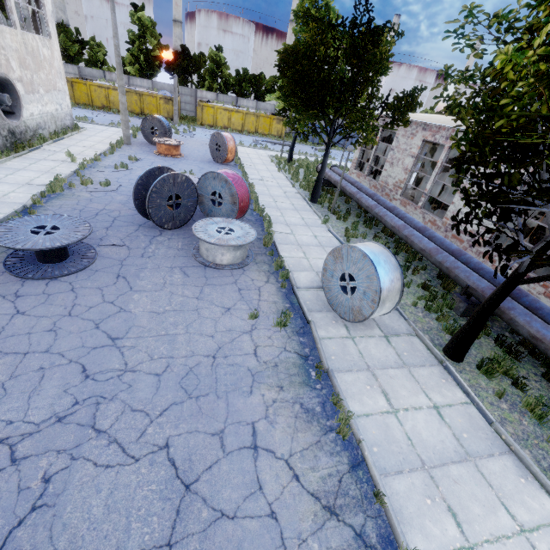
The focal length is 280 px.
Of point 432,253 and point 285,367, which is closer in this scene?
point 285,367

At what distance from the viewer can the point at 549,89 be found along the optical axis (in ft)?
12.7

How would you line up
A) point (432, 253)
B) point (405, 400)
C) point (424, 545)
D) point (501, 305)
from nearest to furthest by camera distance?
point (424, 545)
point (405, 400)
point (501, 305)
point (432, 253)

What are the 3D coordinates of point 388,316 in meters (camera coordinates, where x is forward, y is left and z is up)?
(8.06, -3.31, -1.22)

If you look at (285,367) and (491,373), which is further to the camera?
(491,373)

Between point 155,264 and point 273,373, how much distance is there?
16.4 ft

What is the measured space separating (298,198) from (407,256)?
24.4 ft

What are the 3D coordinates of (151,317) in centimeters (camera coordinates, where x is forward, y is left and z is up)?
(650, 291, -100)

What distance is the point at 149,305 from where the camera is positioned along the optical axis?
6820 mm

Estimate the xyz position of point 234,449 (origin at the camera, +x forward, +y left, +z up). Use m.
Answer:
(4.43, 0.66, -2.81)

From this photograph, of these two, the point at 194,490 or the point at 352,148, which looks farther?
the point at 352,148

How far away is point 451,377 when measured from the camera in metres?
6.54

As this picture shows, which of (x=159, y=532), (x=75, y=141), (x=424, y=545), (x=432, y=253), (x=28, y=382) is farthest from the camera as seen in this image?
(x=75, y=141)

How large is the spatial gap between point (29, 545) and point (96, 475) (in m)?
0.82

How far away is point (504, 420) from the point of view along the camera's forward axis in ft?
19.0

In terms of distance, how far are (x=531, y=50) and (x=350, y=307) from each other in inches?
217

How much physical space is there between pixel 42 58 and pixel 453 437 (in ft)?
88.9

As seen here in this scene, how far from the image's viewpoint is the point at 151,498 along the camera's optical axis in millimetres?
3746

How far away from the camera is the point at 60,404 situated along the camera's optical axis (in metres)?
4.55

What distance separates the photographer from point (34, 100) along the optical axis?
16469 mm

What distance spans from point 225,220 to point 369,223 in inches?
328

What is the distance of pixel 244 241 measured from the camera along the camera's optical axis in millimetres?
8586

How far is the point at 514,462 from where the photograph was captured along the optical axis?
5.05m
